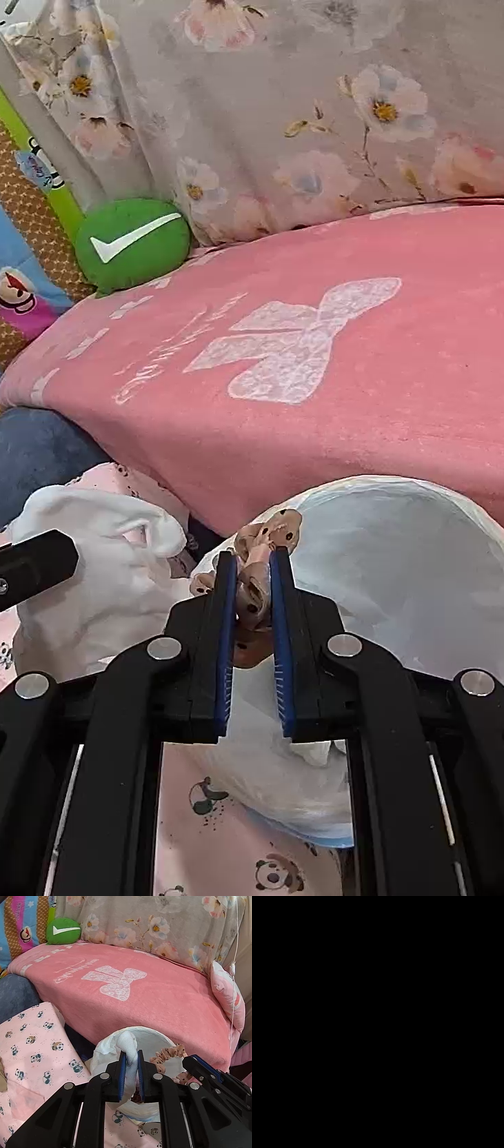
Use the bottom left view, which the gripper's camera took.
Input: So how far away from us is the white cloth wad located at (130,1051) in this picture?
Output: 11.7 centimeters
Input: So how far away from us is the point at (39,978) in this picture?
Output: 43.8 centimeters
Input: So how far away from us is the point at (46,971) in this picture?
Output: 45.4 centimeters
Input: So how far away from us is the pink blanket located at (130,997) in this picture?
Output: 40.3 centimeters
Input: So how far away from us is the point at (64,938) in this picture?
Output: 77.4 centimeters
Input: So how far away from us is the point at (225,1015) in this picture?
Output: 53.9 centimeters
